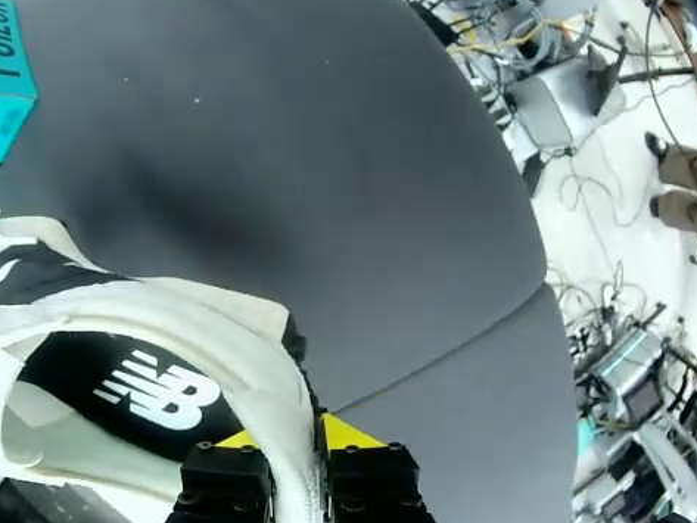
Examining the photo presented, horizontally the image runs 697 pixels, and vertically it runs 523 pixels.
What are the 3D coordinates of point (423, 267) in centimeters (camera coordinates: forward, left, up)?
(29.7, -7.3, -0.5)

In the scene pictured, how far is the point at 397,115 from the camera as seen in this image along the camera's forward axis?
26.5 cm

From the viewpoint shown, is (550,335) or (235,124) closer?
(235,124)

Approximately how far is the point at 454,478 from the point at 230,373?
1.507 feet

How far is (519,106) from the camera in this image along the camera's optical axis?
819mm

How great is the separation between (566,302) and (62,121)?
1.66 m

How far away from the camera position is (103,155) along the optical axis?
9.82 inches

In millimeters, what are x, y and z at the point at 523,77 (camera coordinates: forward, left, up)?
(777, -598, 618)

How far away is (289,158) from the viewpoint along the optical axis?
26.8cm

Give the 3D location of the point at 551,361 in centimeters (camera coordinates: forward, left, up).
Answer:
(33.5, -27.6, -12.0)

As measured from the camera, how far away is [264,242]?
28.4 centimetres

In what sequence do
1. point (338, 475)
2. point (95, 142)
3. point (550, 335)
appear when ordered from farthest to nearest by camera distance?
point (550, 335)
point (95, 142)
point (338, 475)

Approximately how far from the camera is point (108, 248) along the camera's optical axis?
0.27 meters

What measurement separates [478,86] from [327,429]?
104.2 centimetres

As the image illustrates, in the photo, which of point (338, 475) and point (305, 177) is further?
point (305, 177)

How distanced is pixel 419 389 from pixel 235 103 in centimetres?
35.6

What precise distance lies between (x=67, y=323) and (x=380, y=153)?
10.39 inches

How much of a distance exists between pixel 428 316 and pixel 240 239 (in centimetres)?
20.0

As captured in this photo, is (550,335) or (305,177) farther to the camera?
(550,335)

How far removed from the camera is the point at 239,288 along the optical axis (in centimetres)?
29.3

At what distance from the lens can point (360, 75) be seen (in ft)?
0.83

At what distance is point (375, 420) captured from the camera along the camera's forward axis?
335mm

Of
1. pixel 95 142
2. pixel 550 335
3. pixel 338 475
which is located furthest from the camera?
pixel 550 335
